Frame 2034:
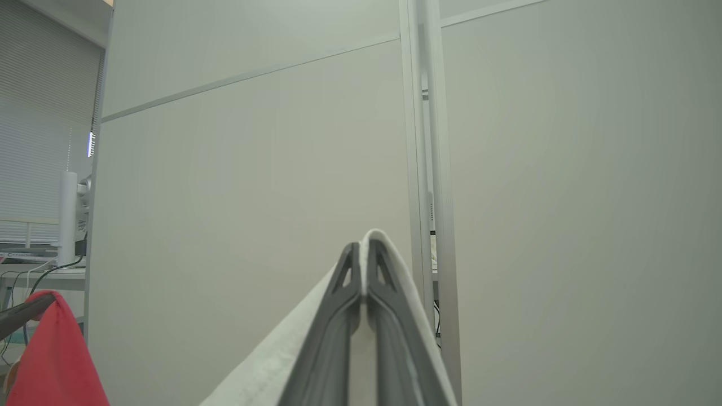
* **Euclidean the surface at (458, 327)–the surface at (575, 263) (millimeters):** 212
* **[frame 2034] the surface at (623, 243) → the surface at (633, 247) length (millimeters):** 14
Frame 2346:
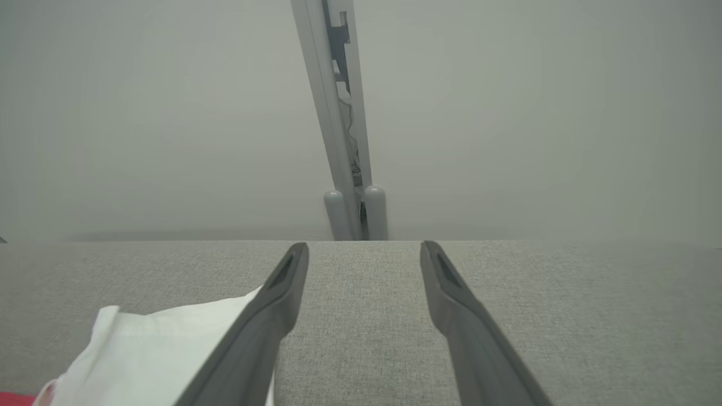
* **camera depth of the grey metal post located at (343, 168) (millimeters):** 491
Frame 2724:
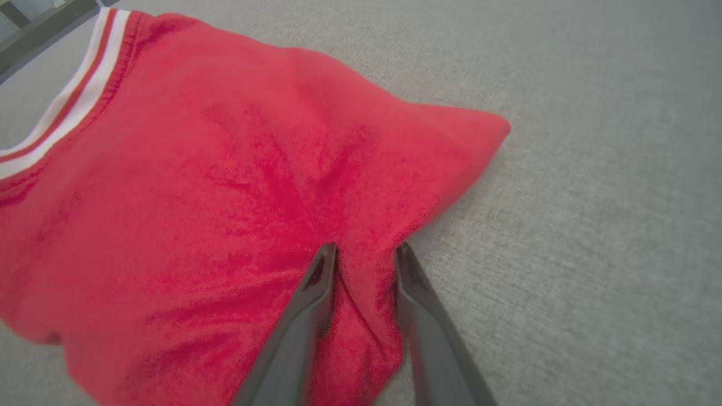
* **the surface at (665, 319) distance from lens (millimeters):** 75
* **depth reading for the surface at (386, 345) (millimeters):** 83
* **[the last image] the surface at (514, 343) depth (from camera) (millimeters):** 82
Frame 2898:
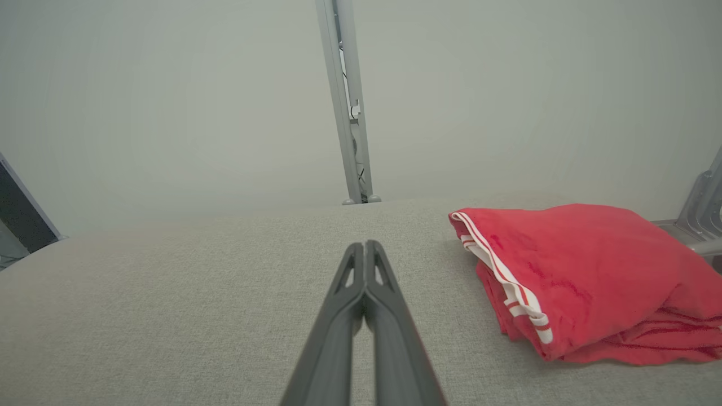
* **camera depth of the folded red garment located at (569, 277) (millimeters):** 222
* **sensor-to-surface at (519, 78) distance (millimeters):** 639
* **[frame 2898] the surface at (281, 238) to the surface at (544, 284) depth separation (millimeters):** 192
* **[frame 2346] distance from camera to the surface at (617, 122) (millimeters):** 368
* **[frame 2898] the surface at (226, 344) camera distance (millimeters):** 270
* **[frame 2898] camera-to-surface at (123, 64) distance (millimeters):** 661
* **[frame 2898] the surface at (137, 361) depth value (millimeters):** 265
